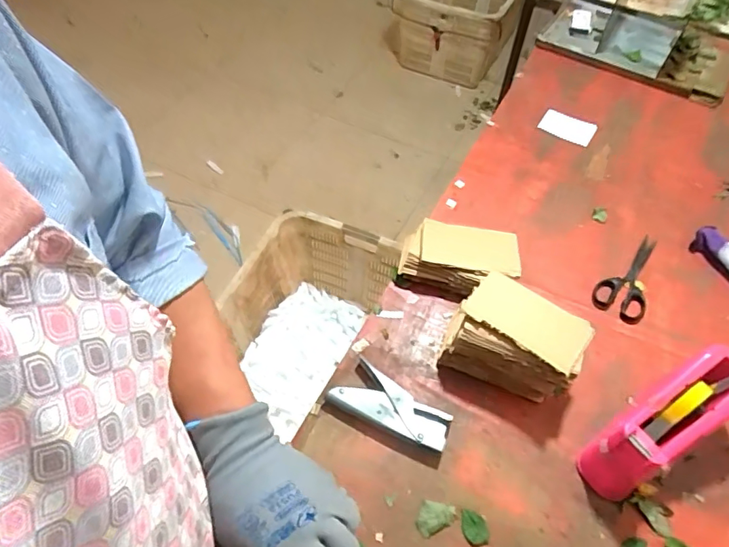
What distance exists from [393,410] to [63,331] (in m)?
0.453

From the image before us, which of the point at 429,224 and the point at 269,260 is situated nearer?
the point at 429,224

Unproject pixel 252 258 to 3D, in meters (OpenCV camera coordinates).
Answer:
(-0.294, -0.039, 1.320)

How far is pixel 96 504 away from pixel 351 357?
1.521ft

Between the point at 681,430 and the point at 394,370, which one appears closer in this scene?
the point at 681,430

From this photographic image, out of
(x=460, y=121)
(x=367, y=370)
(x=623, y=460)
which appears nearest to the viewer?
(x=623, y=460)

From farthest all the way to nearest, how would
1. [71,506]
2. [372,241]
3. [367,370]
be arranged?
[372,241]
[367,370]
[71,506]

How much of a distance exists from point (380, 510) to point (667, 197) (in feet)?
2.263

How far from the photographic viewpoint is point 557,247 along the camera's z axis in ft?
2.537

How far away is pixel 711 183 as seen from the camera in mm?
873

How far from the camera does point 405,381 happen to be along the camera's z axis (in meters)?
0.656

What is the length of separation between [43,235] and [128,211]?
7.15 inches

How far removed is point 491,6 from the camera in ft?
7.730

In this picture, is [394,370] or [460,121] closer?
[394,370]

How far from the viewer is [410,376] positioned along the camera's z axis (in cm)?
66.0

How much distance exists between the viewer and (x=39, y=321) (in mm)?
201

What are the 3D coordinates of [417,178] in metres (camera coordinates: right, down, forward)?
(0.205, -0.368, 1.958)

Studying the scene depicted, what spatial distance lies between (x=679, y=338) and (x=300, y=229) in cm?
96.2

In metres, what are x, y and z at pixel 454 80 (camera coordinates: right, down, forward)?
(0.386, -0.827, 2.160)

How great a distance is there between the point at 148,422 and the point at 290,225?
1.138 m

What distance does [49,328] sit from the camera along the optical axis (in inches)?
8.07

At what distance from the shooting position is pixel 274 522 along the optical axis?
1.133 feet

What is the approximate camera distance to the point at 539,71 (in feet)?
3.297
